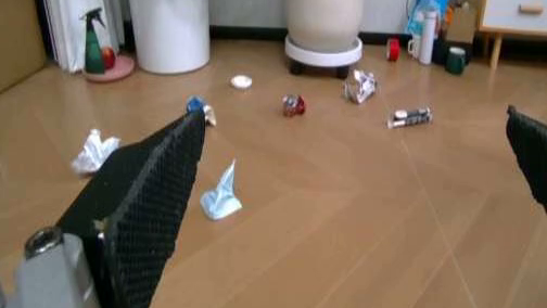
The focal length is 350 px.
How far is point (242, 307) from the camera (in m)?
0.711
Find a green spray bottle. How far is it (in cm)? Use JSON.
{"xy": [93, 51], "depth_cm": 152.6}
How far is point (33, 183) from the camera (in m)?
0.981
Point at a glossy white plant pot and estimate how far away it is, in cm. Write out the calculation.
Pixel: (167, 0)
Endpoints: (130, 12), (207, 11)
Size in the image = √((207 − 130)² + (12 − 11)²) = 77 px
Actual size ≈ 33.9 cm
Depth = focal length × actual size / size in the image = 350 × 33.9 / 77 = 154.1 cm
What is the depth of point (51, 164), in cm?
105.6
